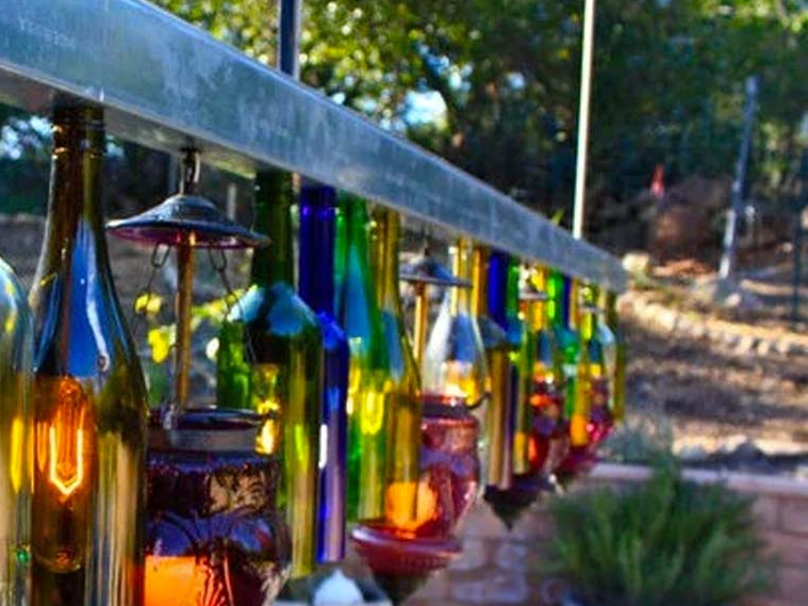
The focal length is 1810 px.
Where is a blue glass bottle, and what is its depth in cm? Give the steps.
Location: (334, 361)
Endpoints: (316, 185), (336, 558)
Size in the image = √((336 - 316)² + (558 - 185)²) = 374 px
Real size ≈ 25.0 cm
Distance from the camera = focal length × real size / size in the image = 1810 × 25.0 / 374 = 121.0 cm
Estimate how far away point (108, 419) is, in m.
0.92
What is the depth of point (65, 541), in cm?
90.7
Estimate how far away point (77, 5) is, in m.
0.86
